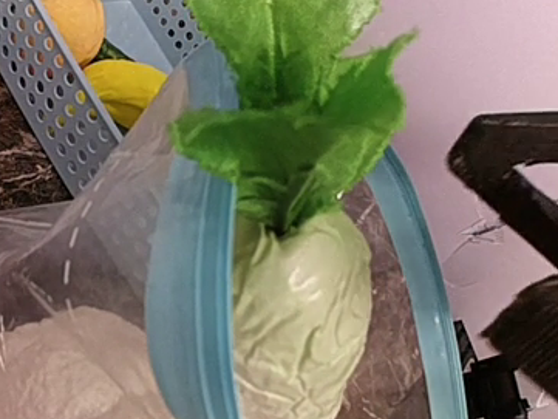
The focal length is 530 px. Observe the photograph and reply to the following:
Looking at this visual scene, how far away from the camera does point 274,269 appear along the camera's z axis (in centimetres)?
9.3

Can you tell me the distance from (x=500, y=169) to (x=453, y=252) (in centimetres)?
74.9

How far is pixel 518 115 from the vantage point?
10.7cm

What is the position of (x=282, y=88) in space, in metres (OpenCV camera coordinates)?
(0.000, -0.019, 0.082)

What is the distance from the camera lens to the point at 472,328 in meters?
0.824

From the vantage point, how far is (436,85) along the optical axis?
0.788 metres

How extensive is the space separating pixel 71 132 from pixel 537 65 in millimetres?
652

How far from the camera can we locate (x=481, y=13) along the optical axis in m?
0.734

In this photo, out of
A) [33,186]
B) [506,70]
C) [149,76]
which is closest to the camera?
[33,186]

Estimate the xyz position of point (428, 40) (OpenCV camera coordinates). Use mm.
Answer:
(233, -267, 784)

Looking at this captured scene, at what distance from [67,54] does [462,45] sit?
2.068 ft

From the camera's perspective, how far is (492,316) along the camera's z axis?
0.802 meters

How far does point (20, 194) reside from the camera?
1.102 ft

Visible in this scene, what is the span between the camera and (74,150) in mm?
342

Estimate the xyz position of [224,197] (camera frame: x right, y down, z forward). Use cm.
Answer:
(-0.9, -0.2, 8.4)

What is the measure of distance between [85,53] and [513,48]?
0.617 meters

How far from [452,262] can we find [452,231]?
0.052m

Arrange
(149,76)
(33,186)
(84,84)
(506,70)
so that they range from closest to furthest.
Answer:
(84,84)
(33,186)
(149,76)
(506,70)

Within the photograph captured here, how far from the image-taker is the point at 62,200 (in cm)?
36.0

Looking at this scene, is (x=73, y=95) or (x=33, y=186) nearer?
(x=73, y=95)

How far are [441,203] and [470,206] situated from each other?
0.048m

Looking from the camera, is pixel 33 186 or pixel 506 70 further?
pixel 506 70
